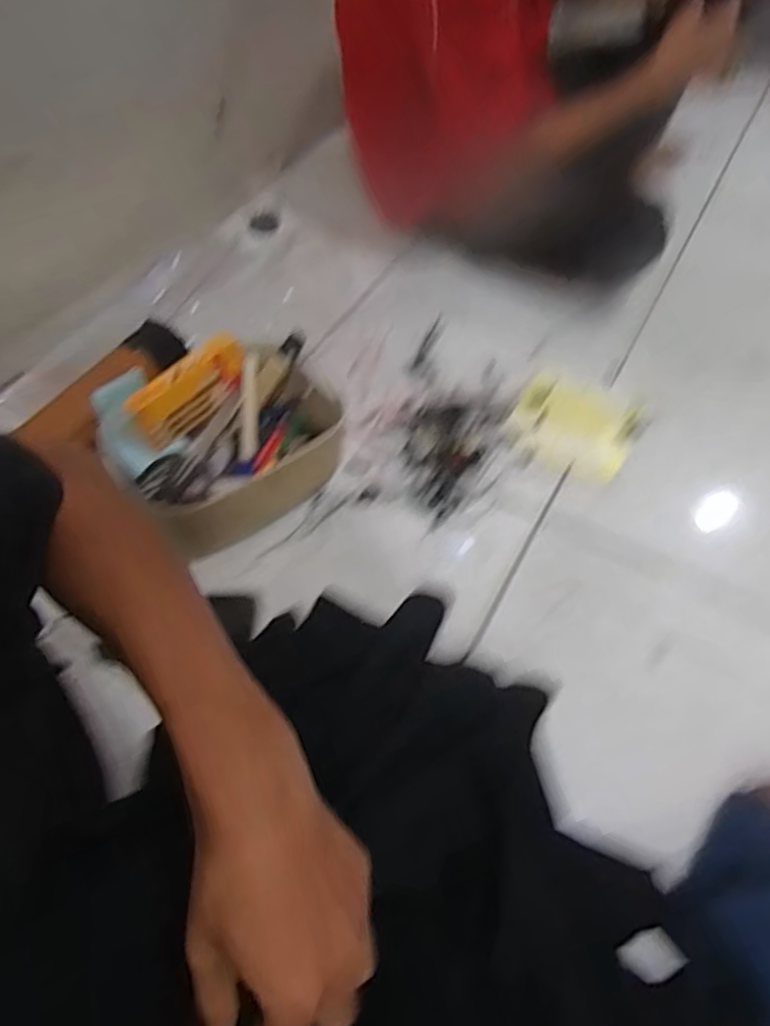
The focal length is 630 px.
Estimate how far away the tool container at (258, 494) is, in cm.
72.3
